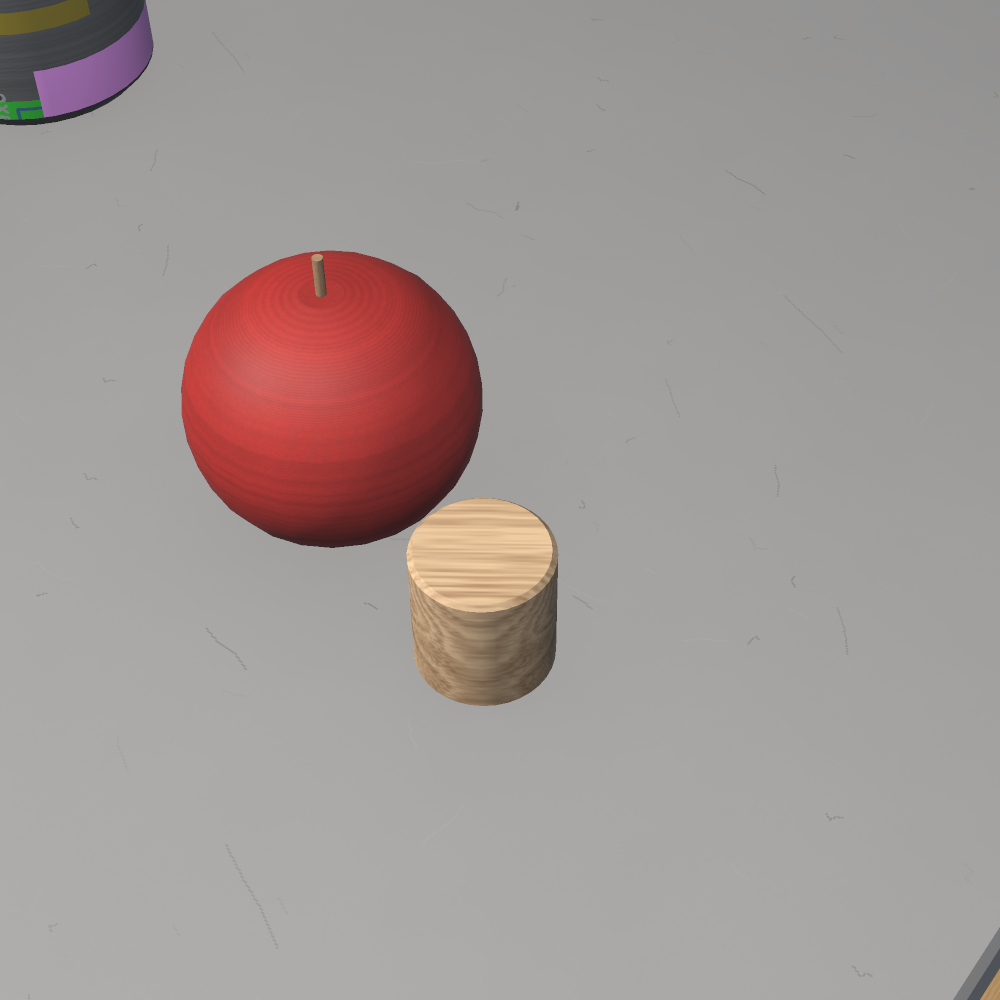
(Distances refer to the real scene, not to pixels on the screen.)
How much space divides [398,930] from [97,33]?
307 mm

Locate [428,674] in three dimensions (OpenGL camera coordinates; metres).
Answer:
(-0.016, -0.039, -0.383)

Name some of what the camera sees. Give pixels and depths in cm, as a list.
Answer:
- cylinder (483,600): 35.8 cm

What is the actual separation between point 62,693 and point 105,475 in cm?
6.8

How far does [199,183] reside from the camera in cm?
51.6

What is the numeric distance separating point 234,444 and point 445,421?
4.7 cm

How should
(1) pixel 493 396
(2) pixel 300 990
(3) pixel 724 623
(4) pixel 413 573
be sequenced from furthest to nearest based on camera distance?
(1) pixel 493 396, (3) pixel 724 623, (4) pixel 413 573, (2) pixel 300 990

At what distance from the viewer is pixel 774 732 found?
378mm

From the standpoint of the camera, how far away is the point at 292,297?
38.0 centimetres

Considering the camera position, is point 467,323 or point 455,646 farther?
point 467,323

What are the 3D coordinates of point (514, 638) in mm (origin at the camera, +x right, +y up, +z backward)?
(3, -30, -366)

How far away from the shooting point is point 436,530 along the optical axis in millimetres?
372

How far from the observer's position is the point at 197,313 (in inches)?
18.71

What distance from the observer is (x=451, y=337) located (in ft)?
1.273

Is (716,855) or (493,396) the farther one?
(493,396)

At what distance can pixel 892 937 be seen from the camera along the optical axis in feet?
1.127

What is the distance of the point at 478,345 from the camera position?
0.465 metres

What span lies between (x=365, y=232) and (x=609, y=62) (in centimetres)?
11.5
